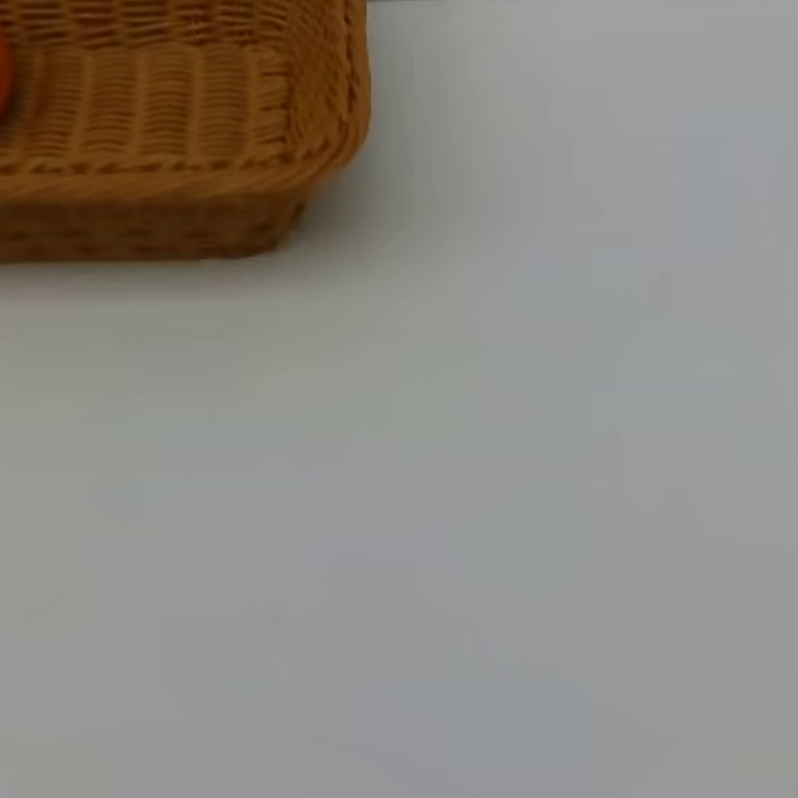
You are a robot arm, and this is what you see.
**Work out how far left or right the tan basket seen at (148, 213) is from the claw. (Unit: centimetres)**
6.1 cm left

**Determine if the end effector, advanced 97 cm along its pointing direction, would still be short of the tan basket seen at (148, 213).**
nope

